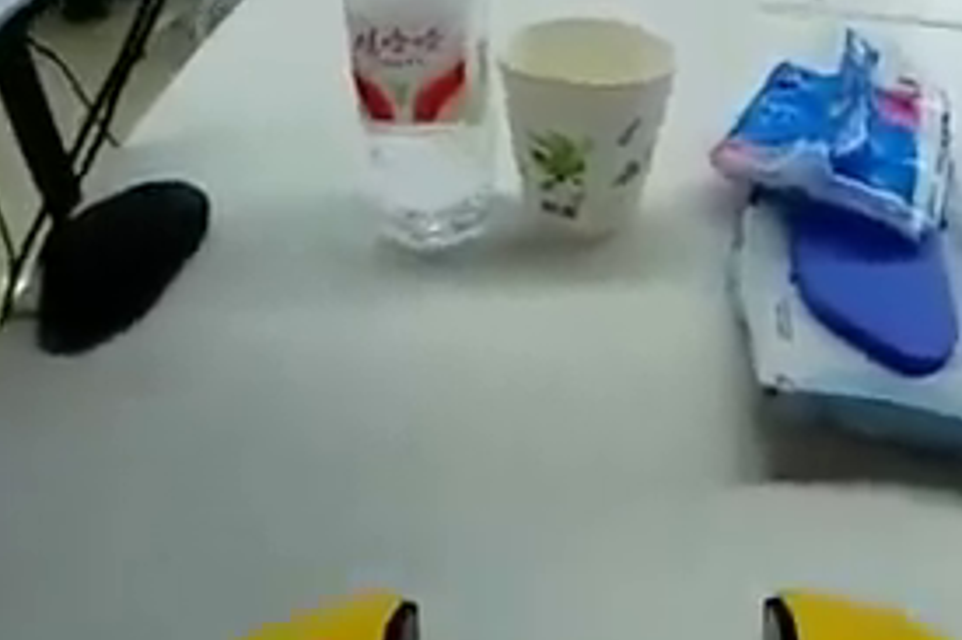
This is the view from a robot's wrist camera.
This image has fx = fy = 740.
Please tell me whether the paper cup or the round white table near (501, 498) is farther from the camera.
paper cup
What does the paper cup measure across? Give it in inches.
2.4
Which is the more distant of the blue tissue packet and the flat wipes pack?
blue tissue packet
How long does the paper cup measure from end to end? Give it in inches.
3.7
